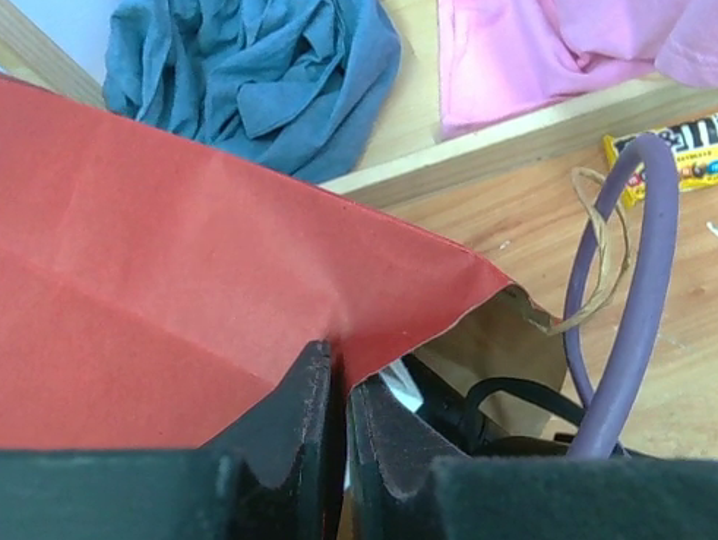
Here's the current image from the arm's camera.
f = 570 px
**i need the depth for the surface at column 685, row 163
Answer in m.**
0.439 m

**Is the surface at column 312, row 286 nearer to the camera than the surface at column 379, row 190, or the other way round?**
The surface at column 312, row 286

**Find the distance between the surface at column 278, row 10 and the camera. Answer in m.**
0.461 m

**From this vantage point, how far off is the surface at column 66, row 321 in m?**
0.171 m

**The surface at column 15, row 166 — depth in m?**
0.193 m

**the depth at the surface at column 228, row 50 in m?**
0.512 m

